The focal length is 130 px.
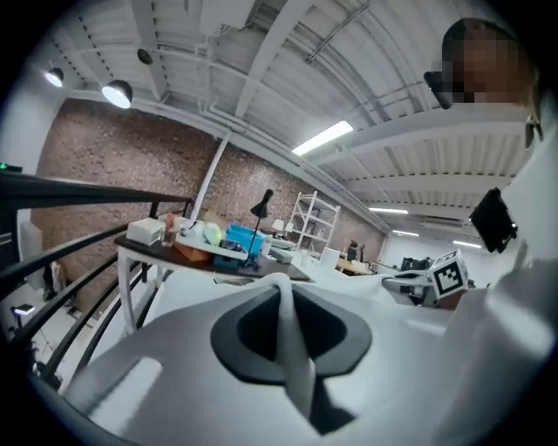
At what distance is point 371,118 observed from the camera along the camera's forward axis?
4.899 ft

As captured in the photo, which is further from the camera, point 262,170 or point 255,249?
point 262,170

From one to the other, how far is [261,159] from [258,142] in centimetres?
42.0

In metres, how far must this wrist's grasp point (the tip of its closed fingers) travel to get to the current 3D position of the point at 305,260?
1.133

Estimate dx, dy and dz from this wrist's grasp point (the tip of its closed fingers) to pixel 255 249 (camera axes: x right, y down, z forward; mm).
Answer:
(-236, 202, 970)

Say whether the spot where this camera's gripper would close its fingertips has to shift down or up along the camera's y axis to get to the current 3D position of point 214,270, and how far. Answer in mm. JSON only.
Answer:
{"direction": "down", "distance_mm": 213}

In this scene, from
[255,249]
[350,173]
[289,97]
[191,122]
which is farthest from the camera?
[350,173]

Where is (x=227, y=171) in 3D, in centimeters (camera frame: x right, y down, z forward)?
(-117.2, -103.0, 260.1)

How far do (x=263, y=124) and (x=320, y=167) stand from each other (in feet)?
6.436

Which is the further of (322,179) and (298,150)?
(322,179)

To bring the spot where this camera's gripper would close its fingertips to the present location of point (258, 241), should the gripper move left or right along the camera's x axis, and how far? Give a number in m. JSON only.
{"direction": "left", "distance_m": 0.213}

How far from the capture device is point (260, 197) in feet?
9.808

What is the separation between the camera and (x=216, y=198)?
2.553m

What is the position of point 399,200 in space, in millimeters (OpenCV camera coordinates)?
(3819, -607, 3465)

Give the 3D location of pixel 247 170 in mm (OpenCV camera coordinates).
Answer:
(-798, -1096, 2785)

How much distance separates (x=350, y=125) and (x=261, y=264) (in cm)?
174.5

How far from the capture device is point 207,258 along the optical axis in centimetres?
64.9

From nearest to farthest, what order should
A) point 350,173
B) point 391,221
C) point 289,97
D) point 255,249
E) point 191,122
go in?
point 255,249, point 289,97, point 191,122, point 350,173, point 391,221

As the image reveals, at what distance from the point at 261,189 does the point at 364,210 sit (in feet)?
12.864

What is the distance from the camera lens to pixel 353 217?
4.610 m

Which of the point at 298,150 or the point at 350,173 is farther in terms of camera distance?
the point at 350,173

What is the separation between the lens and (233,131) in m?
2.503

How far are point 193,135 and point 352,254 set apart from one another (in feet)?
14.553

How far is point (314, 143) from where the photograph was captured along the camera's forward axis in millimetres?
1830

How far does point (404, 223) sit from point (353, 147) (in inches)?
178.81

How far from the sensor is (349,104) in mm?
1436

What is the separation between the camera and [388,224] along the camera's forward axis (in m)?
4.782
